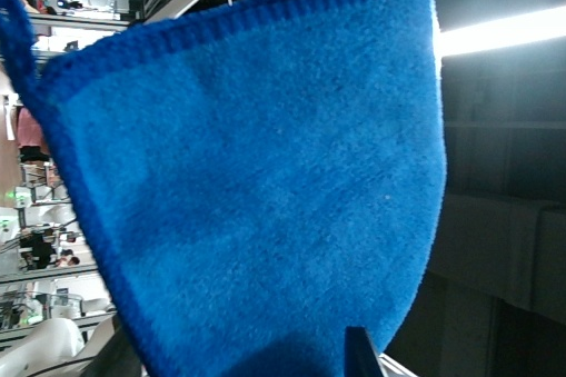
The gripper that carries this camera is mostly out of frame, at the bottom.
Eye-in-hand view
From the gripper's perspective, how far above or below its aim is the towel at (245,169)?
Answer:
up by 2.9 inches
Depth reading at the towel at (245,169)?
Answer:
4.8 inches
